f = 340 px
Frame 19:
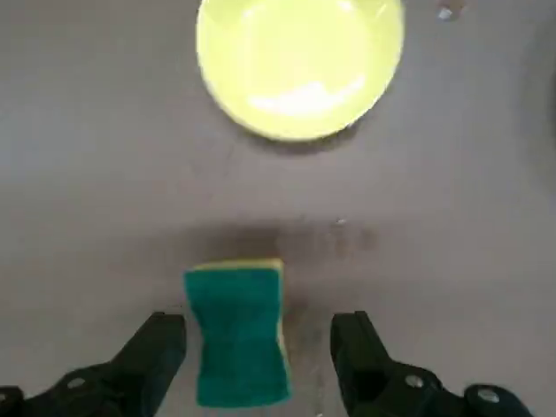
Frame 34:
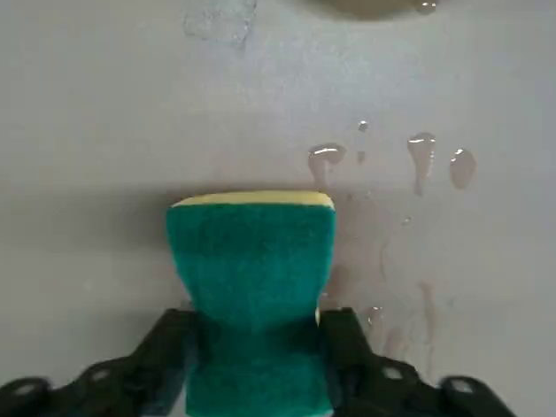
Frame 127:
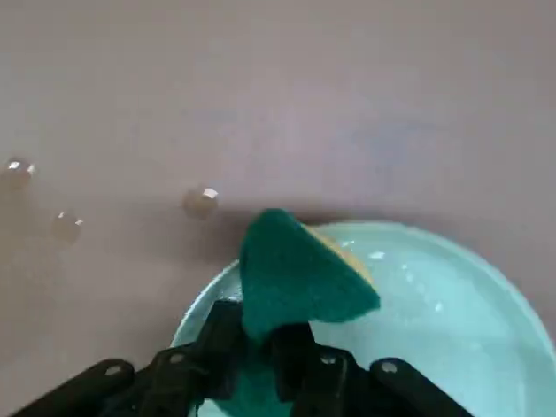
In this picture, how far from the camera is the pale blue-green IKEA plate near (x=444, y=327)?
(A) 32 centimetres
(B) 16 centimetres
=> (B)
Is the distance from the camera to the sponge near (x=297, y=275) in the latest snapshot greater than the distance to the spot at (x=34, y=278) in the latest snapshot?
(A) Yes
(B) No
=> (B)
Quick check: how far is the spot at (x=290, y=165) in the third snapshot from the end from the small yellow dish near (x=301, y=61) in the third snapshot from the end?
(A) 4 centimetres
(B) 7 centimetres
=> (B)
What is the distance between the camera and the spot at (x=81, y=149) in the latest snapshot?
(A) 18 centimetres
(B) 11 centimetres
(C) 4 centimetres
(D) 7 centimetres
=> (A)
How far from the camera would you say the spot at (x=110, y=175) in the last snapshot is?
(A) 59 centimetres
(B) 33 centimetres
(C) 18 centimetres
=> (C)
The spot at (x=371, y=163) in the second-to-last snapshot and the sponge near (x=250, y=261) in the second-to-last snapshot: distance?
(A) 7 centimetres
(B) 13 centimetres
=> (A)
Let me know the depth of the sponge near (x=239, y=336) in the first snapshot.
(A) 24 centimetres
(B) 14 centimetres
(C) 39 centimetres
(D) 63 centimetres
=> (A)
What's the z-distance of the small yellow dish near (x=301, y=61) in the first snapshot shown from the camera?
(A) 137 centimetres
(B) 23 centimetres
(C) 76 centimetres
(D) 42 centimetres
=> (B)
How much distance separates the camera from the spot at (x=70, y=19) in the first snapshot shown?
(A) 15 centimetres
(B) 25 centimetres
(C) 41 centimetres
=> (B)
